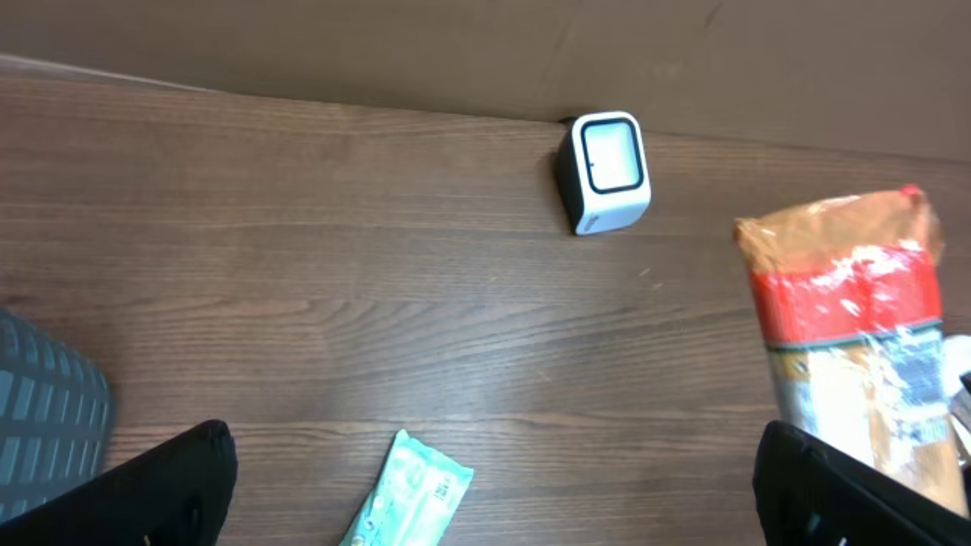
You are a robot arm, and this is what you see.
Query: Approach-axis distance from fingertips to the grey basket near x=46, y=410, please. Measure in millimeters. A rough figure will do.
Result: around 185 mm
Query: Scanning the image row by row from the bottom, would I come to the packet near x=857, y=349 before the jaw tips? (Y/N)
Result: N
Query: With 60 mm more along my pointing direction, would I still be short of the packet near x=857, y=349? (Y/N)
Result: Y
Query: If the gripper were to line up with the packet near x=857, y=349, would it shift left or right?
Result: right
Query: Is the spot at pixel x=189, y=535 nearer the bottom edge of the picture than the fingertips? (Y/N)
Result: Y
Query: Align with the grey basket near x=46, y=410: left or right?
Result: left
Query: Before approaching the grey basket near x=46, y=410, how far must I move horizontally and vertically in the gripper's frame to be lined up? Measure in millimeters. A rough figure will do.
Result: left: 300 mm, down: 156 mm
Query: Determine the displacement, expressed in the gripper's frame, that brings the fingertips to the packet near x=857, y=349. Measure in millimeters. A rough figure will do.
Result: right: 192 mm, down: 74 mm, forward: 140 mm
